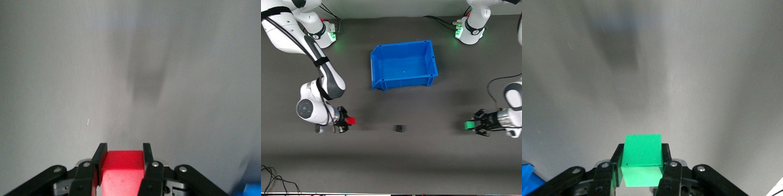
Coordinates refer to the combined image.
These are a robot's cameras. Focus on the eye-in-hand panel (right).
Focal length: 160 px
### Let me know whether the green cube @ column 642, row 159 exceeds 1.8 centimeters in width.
yes

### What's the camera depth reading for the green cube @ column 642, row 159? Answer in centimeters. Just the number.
13.1

